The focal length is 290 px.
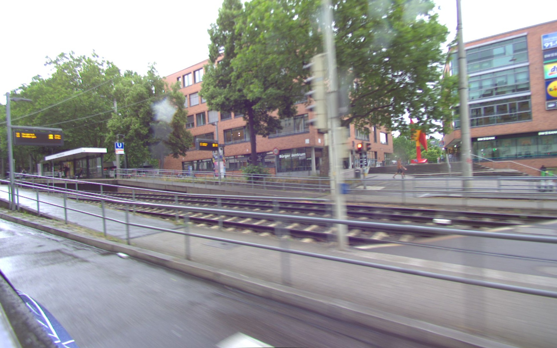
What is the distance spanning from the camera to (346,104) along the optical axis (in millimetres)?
5133

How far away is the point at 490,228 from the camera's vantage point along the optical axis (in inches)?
281

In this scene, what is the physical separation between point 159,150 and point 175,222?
2775 cm

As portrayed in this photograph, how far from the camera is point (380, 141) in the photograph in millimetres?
52947

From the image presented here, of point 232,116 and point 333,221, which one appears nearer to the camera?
point 333,221

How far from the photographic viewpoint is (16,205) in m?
11.0

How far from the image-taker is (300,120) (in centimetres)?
3624

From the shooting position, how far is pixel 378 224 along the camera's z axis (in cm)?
830

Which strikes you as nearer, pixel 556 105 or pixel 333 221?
pixel 333 221

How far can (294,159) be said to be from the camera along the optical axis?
39.9 metres

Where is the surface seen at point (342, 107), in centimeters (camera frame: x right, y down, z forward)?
(123, -114, 518)

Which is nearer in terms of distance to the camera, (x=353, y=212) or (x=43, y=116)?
(x=353, y=212)

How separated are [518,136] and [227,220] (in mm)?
38474

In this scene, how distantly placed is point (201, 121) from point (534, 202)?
42.1 metres

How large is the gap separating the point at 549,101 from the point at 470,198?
2968 cm

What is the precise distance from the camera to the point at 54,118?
4256cm

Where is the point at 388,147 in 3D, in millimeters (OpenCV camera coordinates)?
(22843, -4879, 57606)

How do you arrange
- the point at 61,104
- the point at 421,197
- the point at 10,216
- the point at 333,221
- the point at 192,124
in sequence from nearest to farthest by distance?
the point at 333,221, the point at 10,216, the point at 421,197, the point at 61,104, the point at 192,124

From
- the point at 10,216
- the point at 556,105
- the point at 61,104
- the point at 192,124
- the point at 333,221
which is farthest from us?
the point at 192,124

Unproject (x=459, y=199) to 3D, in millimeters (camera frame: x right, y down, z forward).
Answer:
(7590, 1040, 11846)

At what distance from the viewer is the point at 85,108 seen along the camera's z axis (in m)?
39.8

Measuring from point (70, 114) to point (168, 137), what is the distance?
14703 mm

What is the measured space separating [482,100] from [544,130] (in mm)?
6987
